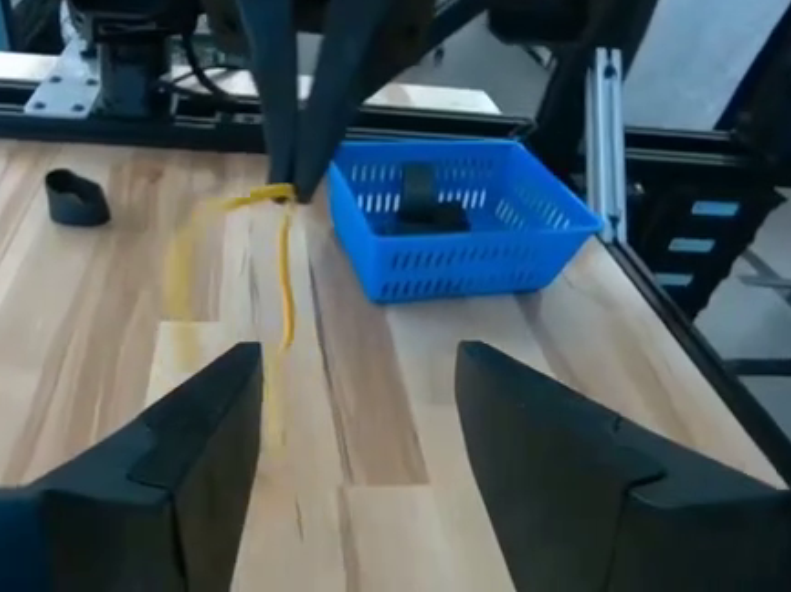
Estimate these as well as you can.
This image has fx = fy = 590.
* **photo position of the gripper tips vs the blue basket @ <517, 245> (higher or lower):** Lower.
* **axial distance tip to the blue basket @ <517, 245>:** 237 millimetres.
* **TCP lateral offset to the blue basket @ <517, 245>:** Right by 110 millimetres.
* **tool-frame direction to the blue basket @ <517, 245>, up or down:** Down.
